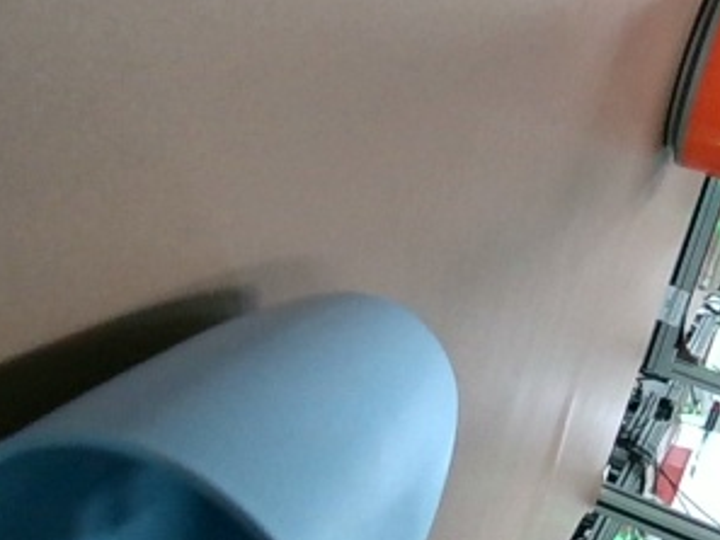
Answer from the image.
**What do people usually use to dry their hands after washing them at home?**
a towel

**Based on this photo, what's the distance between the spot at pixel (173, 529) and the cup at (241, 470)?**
65mm

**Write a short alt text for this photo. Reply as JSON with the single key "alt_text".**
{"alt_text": "A blue cup on a beige tabletop, with an orange object and a cluttered metal frame at the right edge"}

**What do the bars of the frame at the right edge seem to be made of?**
metal

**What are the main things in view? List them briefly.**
blue cup, tabletop, orange object, metal frame, cables

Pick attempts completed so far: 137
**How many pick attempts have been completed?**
137 pick attempts

